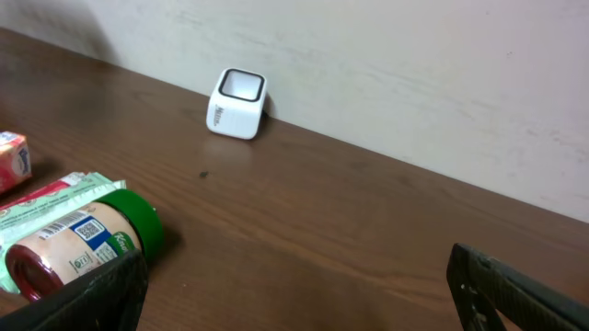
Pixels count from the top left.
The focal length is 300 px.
Query: If a right-to-left scan line sweeps across the photo, does it pass the gripper after or before the jar?
Result: before
Query: Which side of the jar needs a block so the orange Kleenex tissue pack can't slide sideways into it, left or right, from the camera's view?
Result: left
Query: Once the picture is rotated 180 degrees, which would have the larger top-origin y pixel value, the orange Kleenex tissue pack or the jar?
Result: the orange Kleenex tissue pack
Query: Of the gripper's right or left sides in the wrist camera view, which one lacks the orange Kleenex tissue pack?
Result: right
